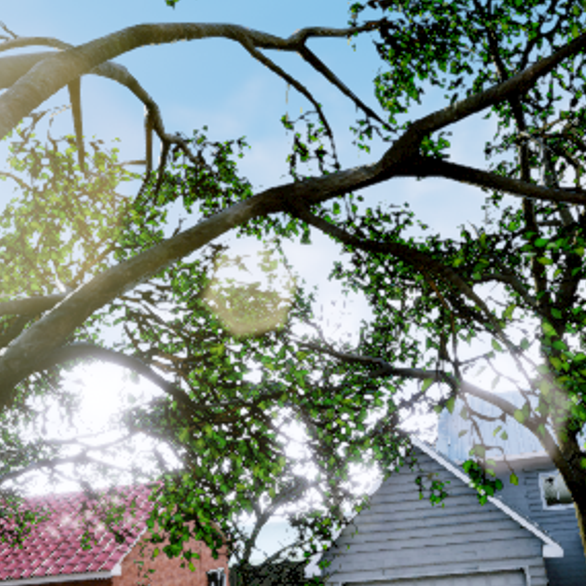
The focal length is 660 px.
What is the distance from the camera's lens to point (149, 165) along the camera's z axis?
12.3 metres

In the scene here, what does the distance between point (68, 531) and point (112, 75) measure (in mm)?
22271

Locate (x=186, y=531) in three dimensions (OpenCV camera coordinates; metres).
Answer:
(-1.33, 3.11, 8.47)

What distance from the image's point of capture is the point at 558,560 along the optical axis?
901 inches

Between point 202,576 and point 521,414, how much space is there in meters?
27.7

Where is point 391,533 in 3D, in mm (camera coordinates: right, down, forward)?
(2816, 6746, 17642)

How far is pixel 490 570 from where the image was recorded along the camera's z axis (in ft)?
54.1

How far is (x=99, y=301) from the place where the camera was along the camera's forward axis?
17.1ft

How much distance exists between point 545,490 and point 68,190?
21242 millimetres

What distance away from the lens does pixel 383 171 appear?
16.3 feet

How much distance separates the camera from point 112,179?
1028cm

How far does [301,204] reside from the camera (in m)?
5.11

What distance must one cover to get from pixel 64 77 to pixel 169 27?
1634 millimetres

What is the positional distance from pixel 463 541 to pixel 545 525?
8374 mm

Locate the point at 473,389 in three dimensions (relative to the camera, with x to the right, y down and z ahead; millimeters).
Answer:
(3573, 1915, 12382)

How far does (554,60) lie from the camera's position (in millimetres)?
4674

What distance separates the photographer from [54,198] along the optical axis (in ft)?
30.8

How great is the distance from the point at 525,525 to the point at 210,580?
18992mm
